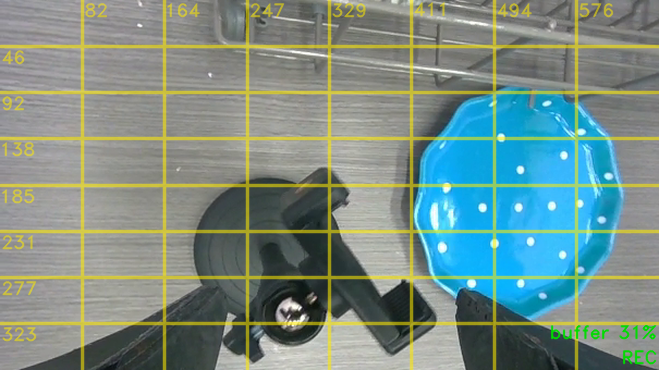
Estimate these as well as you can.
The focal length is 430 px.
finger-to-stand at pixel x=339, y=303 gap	0.01 metres
